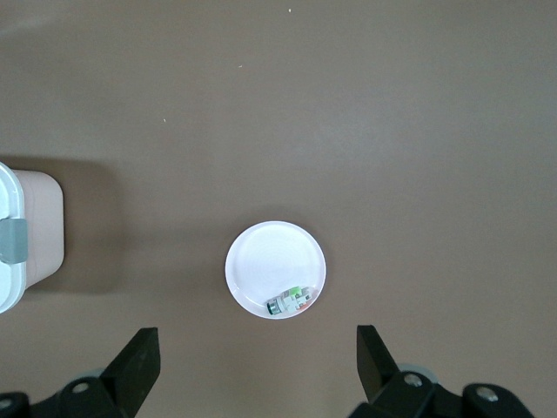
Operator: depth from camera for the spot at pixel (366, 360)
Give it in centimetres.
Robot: about 13.2 centimeters
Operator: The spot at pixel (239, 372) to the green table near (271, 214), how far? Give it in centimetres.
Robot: I can't tell, because I don't see any green table.
